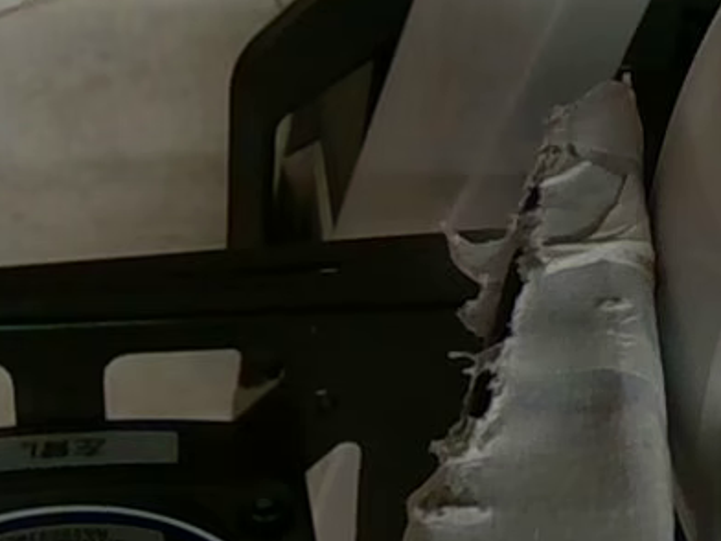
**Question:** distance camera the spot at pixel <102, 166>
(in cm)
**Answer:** 72.2 cm.

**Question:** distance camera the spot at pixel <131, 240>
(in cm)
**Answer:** 75.0 cm.

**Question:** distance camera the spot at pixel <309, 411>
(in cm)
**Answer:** 25.9 cm.

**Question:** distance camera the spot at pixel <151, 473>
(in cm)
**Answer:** 24.7 cm.

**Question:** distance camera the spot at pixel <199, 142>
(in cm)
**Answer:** 71.8 cm.

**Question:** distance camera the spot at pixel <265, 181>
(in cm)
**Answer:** 53.1 cm.

